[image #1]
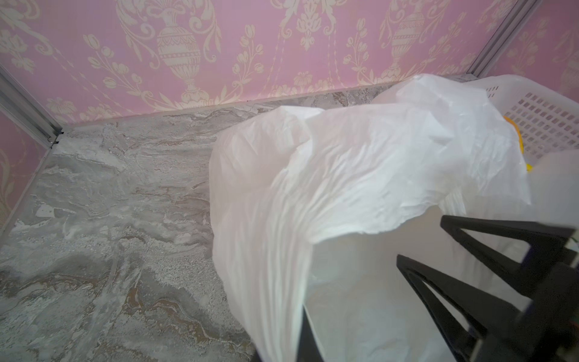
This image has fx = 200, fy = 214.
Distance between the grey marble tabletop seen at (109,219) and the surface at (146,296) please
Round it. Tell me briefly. It's about 14 cm.
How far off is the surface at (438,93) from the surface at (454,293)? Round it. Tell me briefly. Roughly 13 cm.
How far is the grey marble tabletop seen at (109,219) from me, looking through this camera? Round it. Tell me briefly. Maybe 32 cm.
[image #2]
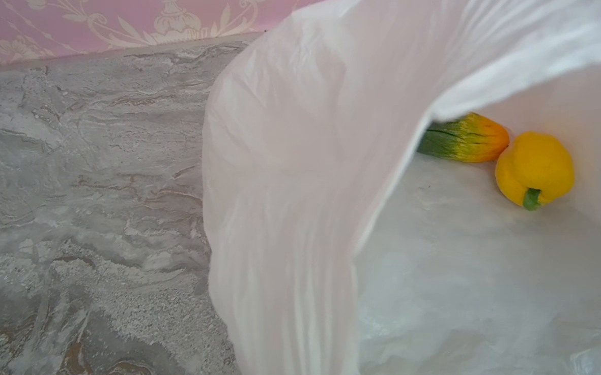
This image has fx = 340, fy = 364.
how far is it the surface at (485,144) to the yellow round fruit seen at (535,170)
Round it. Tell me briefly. Roughly 6 cm in a straight line.
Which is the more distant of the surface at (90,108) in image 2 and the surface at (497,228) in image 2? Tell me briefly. I'd go with the surface at (90,108) in image 2.
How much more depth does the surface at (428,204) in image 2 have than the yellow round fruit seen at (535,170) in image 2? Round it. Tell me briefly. About 5 cm further away.
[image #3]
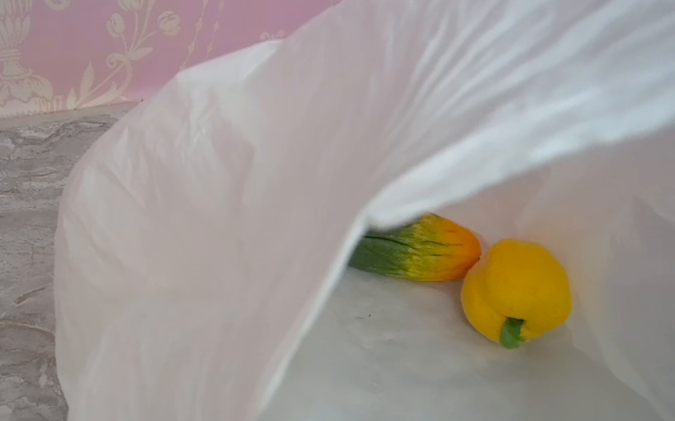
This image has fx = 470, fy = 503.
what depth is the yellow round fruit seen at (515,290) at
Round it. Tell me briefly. Roughly 35 cm from the viewpoint.
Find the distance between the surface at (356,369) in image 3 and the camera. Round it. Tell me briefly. Roughly 34 cm from the viewpoint.
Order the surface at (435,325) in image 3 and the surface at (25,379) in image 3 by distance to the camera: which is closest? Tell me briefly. The surface at (25,379) in image 3 is closer.
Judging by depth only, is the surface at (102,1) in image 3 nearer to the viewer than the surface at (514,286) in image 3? no
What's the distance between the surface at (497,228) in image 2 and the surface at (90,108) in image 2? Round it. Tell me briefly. Best guess: 48 cm.
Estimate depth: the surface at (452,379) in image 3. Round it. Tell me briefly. Close to 35 cm.
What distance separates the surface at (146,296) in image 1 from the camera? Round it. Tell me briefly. It's roughly 26 cm from the lens.
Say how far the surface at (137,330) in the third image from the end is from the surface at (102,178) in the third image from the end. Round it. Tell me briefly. Around 26 cm, point to point.
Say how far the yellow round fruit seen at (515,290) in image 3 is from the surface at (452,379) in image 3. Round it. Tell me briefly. Roughly 7 cm in a straight line.
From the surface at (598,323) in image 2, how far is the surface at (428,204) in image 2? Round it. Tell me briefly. Around 17 cm, point to point.
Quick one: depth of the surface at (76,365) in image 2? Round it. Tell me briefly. About 29 cm from the camera.
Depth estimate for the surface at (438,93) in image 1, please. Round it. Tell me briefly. Around 16 cm.
